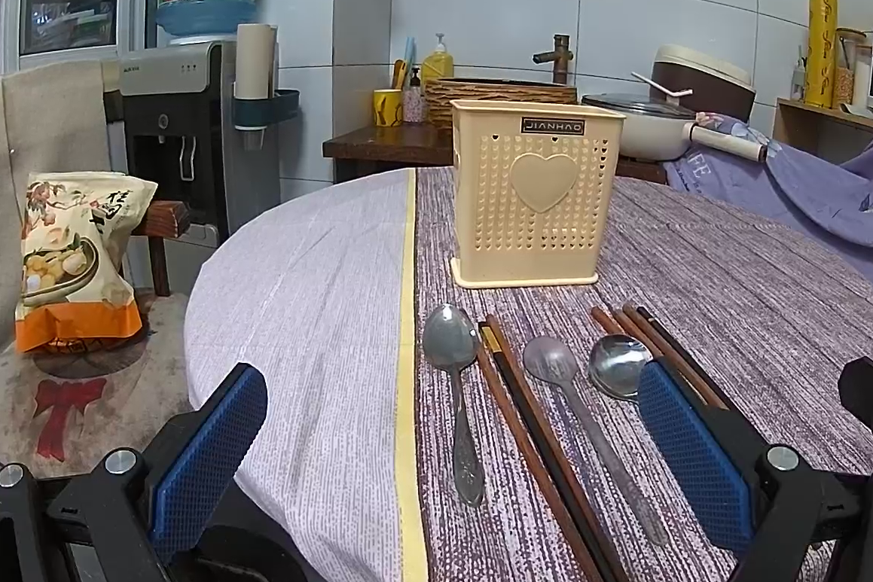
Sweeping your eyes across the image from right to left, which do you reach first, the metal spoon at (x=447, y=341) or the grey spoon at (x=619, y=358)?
the grey spoon
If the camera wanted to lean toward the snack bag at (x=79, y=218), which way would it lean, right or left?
left
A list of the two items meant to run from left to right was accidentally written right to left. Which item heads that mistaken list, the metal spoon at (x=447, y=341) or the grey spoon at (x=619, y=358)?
the grey spoon
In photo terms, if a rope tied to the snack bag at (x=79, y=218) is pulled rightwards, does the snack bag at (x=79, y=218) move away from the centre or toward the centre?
toward the centre
